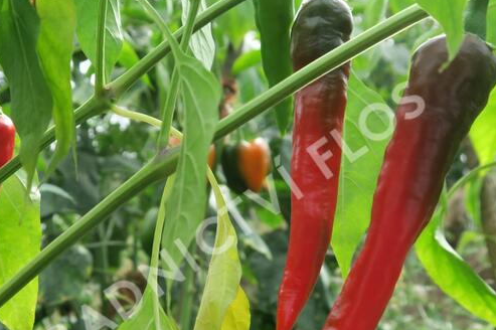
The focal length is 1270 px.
**Which is the more distant of the green pepper leaf seen at <192, 155> and the spot at pixel <415, 200>?**
spot at pixel <415, 200>

**What's the depth to the spot at pixel <403, 137>? Report lengths in centimeters. Leave out the unit.**
39.1

**Distance of the red chili pepper seen at <395, 223> from the lens? Report lengths in centimeters. Leave out the unit.**
39.1

